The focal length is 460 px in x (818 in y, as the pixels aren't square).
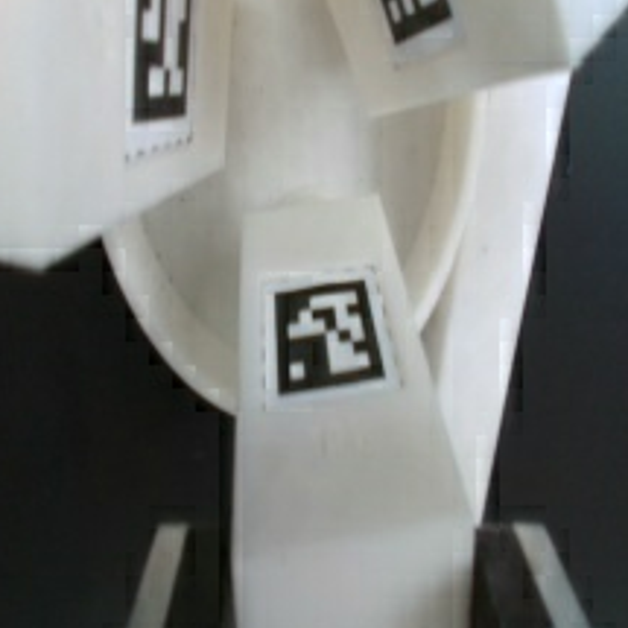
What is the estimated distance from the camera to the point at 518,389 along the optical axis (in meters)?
0.167

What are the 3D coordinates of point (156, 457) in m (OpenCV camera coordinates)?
(-0.055, 0.028, 0.160)

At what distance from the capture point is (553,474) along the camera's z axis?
175 millimetres

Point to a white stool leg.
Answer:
(331, 460)

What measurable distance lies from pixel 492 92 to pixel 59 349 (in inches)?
5.41

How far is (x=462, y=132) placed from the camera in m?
0.122

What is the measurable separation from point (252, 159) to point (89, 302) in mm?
60

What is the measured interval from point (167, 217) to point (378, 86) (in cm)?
6.5

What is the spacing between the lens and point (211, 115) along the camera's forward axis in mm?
116

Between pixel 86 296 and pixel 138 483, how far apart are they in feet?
0.133

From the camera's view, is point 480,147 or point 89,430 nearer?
point 480,147

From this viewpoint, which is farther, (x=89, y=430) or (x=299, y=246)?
(x=89, y=430)

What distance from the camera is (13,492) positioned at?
15.8cm

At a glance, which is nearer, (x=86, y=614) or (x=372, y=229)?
(x=372, y=229)

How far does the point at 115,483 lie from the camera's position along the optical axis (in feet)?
0.527

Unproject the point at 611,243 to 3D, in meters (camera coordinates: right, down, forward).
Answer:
(0.104, -0.014, 0.160)

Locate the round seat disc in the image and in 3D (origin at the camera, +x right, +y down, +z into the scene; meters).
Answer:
[167, 319], at (-0.042, 0.001, 0.132)

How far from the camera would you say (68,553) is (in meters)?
0.164

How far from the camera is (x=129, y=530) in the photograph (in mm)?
164
